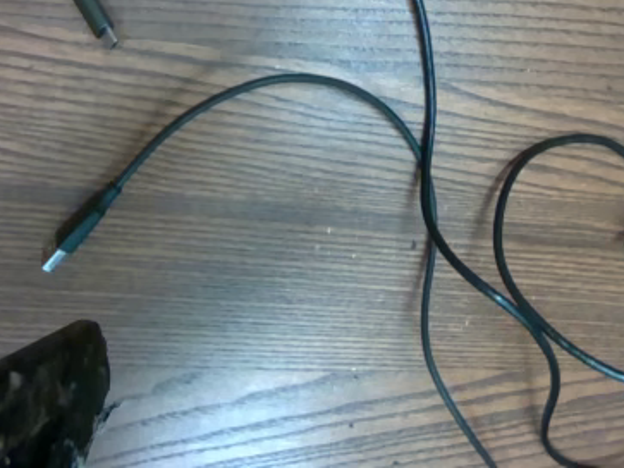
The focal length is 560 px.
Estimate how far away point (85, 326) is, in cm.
9.0
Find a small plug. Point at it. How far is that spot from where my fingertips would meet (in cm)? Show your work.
Where the fingertips would meet: at (382, 357), depth ≈ 9.5 cm
Small plug: at (81, 224), depth ≈ 25.6 cm
Forward = object depth − fingertip depth = 25.6 − 9.5 = 16.1 cm
Right of the fingertips ≈ -14.0 cm
Down from the fingertips ≈ -0.4 cm
Distance = √(forward² + right² + down²) = √(16.1² + (-14.0)² + (-0.4)²) = 21.3 cm
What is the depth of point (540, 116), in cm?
31.3
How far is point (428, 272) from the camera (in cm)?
30.8
